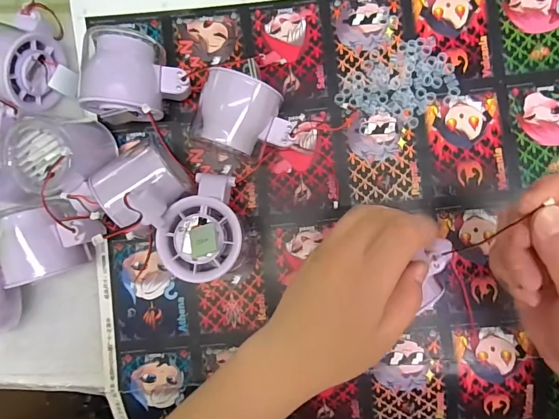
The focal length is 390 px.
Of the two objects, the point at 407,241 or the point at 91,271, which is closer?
the point at 407,241

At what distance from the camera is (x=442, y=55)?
31.0 cm

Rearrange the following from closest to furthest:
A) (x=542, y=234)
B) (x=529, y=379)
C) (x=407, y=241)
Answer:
(x=542, y=234), (x=407, y=241), (x=529, y=379)

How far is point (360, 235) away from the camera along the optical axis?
0.24m

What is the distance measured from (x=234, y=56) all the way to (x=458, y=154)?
7.95 inches

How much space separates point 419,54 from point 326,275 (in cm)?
19.9

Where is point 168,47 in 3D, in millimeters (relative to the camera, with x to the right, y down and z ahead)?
(-93, -136, 333)

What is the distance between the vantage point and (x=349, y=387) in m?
0.31

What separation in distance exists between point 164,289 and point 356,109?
0.710 ft

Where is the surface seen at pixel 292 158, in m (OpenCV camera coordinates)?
(0.011, -0.042, 0.325)

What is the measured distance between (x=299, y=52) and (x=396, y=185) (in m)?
0.14

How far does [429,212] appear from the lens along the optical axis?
1.015 ft

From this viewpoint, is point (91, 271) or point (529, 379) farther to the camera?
point (91, 271)

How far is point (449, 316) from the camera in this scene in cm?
30.1

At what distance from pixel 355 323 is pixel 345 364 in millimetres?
28

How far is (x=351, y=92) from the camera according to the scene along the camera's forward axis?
31.8cm

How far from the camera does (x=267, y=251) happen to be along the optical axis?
0.32 meters

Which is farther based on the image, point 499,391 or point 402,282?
point 499,391

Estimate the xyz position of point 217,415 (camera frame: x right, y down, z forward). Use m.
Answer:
(-0.041, 0.139, 0.266)

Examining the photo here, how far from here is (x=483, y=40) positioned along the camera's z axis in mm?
308

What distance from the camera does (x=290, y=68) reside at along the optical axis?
32.7 cm

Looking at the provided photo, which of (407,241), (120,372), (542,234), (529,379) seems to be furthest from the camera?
(120,372)

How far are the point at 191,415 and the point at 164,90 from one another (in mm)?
234
